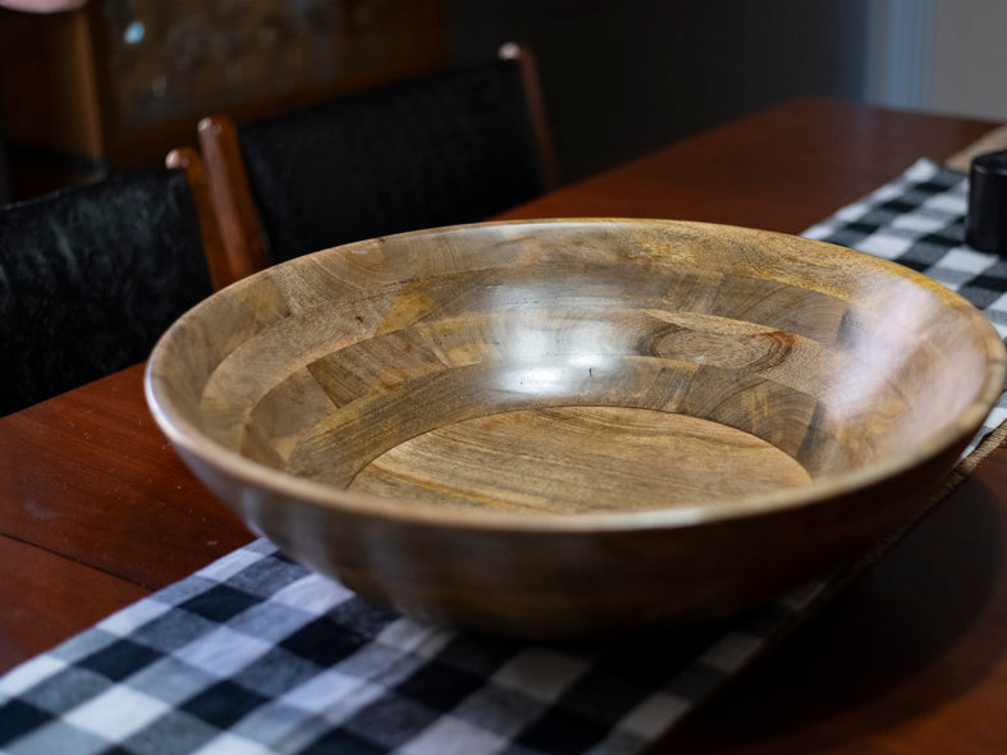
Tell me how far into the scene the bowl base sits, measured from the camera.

1.101 m

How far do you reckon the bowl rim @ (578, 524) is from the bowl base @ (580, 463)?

0.238 m

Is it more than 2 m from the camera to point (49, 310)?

no

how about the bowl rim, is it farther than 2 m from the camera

no

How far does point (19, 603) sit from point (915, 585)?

0.453 m

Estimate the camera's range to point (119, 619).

1.015 m

